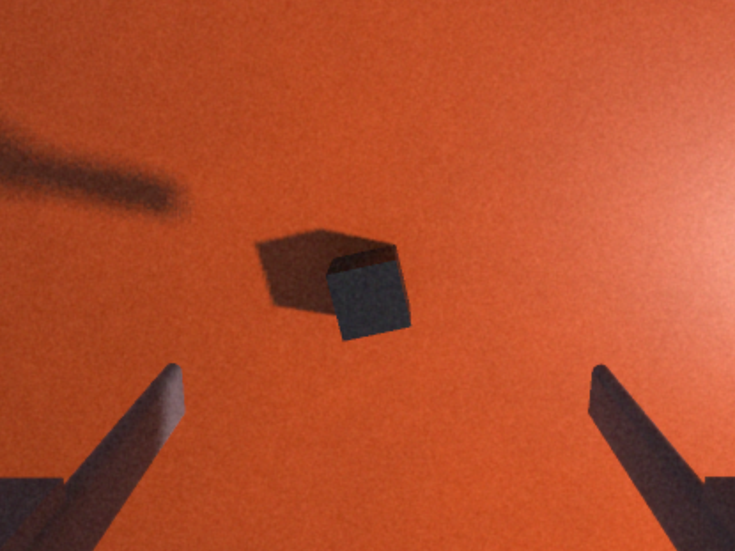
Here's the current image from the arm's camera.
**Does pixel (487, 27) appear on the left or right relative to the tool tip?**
Right for pixel (487, 27).

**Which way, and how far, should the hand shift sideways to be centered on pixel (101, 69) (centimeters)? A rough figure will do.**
That's 12 cm to the left.

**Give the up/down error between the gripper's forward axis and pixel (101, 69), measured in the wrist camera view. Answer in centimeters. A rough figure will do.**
Jog 8 cm up.

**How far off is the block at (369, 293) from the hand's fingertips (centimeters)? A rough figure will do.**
Approximately 9 cm.

